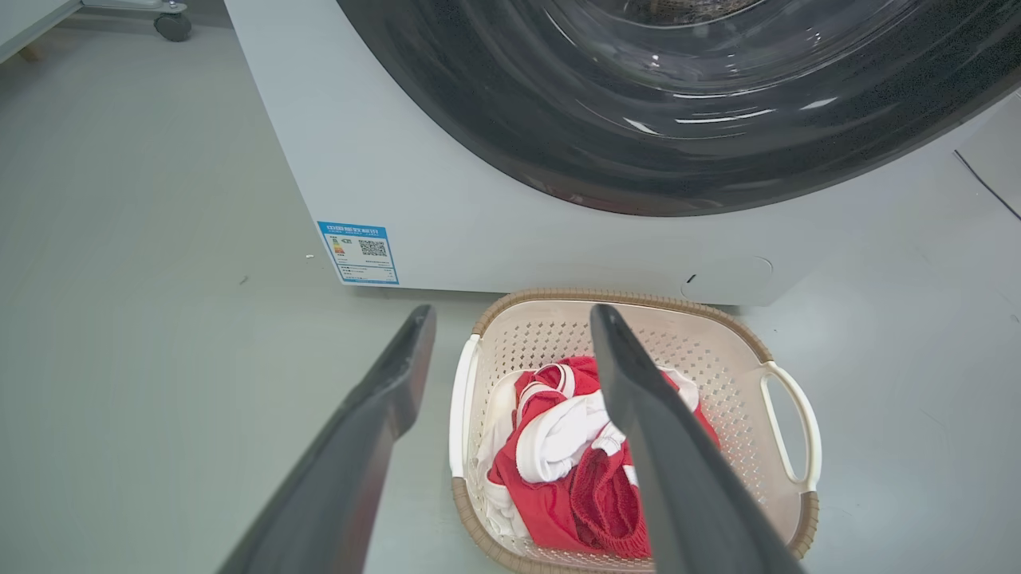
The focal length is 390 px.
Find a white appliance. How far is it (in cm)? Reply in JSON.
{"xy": [431, 224], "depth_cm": 40.9}
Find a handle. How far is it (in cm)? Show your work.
Location: (469, 353)
Edge pixels: (452, 475), (469, 337)
Span in pixels = √((469 - 452)² + (475 - 337)²) = 139 px
Physical span ≈ 11.2 cm
Distance = focal length · physical span / span in pixels = 390 · 11.2 / 139 = 31.4 cm
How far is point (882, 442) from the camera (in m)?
0.537
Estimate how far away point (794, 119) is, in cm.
28.4
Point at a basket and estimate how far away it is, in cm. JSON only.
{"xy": [530, 332], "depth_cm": 40.6}
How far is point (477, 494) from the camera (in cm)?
33.3
